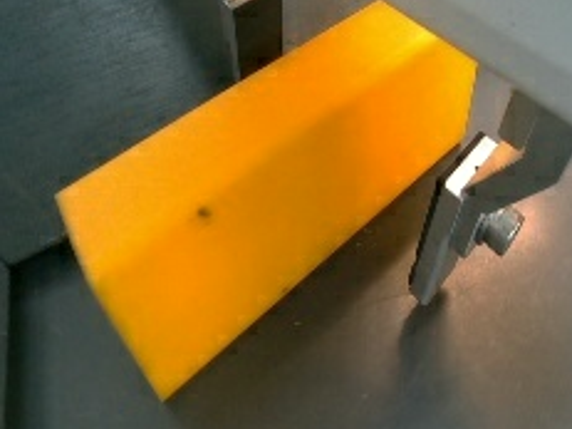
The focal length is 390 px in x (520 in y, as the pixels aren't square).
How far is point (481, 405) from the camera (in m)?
0.12
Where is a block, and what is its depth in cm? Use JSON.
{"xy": [194, 231], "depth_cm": 10.2}
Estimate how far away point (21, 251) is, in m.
0.15
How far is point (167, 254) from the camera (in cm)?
10.0
